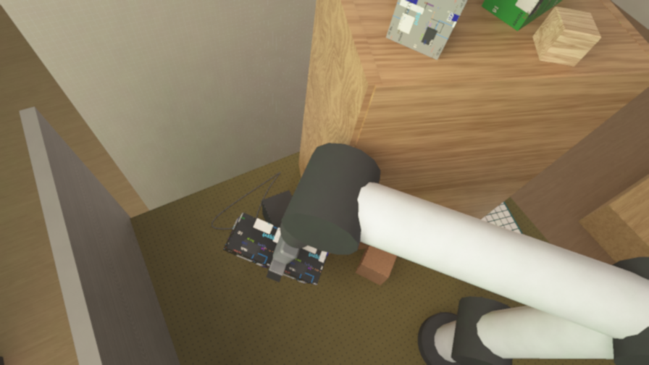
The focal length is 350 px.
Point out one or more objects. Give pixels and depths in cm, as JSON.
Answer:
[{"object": "cube", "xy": [566, 36], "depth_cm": 40.1}, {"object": "box", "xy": [376, 264], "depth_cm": 80.6}]

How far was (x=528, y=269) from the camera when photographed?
0.39 m

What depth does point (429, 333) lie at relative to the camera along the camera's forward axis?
2.570ft

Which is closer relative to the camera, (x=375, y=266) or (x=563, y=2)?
(x=563, y=2)

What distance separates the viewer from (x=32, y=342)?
1.42 meters

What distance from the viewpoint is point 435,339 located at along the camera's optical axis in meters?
0.77

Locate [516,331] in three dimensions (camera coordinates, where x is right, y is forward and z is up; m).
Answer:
(0.293, 0.541, -0.227)

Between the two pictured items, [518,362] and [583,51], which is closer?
[583,51]

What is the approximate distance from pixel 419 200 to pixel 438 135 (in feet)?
0.37

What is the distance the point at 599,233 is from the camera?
1934mm

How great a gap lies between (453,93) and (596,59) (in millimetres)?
206

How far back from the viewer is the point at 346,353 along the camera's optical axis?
0.78 metres

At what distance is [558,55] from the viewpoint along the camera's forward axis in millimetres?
423

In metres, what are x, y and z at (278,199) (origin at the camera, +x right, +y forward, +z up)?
(-0.110, 0.846, -0.041)

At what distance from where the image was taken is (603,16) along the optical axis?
1.640ft

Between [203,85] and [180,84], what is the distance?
0.07 m

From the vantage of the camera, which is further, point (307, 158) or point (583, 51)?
point (307, 158)

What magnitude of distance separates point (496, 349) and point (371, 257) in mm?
305
